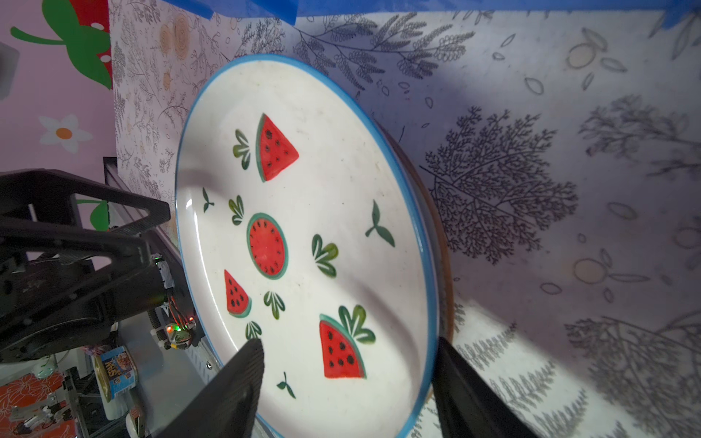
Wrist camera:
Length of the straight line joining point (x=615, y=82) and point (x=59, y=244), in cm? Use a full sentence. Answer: The direct distance between point (x=615, y=82) and point (x=59, y=244) works out to 22.7 cm.
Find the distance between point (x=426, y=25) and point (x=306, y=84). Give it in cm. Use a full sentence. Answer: The segment joining point (x=426, y=25) and point (x=306, y=84) has a length of 6.4 cm.
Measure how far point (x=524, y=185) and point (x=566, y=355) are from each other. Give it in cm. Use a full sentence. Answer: Point (x=524, y=185) and point (x=566, y=355) sit about 6.7 cm from each other.
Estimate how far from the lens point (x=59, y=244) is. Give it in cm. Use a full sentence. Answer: Along the camera's viewing axis, point (x=59, y=244) is 11.0 cm out.
